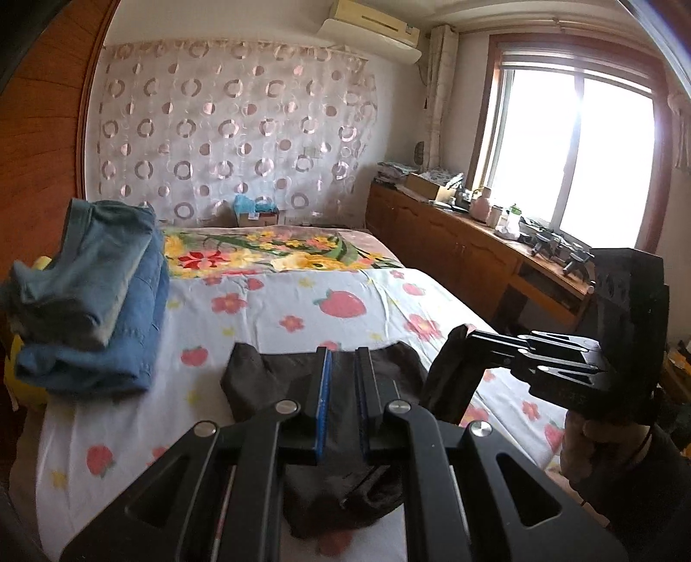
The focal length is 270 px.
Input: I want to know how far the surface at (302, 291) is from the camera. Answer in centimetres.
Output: Roughly 43.8cm.
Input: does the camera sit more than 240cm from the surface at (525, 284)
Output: no
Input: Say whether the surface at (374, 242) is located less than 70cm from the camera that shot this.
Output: no
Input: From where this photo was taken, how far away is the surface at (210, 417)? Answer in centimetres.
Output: I'd say 20.8cm.
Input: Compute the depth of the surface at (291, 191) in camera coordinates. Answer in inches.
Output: About 79.0in from the camera.
